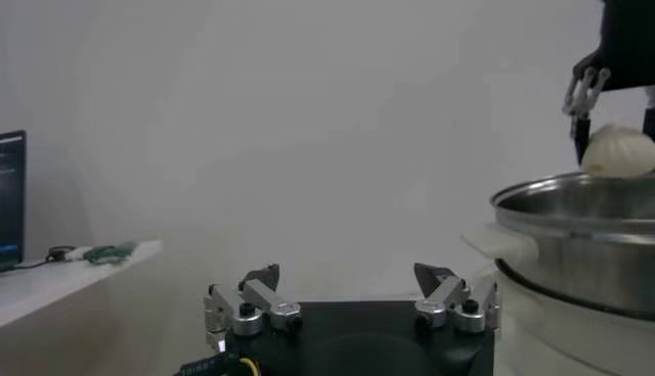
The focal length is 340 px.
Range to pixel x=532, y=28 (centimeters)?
60.2 cm.

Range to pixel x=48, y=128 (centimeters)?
74.1 cm.

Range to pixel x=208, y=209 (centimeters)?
71.0 cm.

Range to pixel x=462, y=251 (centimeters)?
66.3 cm.

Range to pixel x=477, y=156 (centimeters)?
63.9 cm.

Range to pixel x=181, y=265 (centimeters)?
73.0 cm.

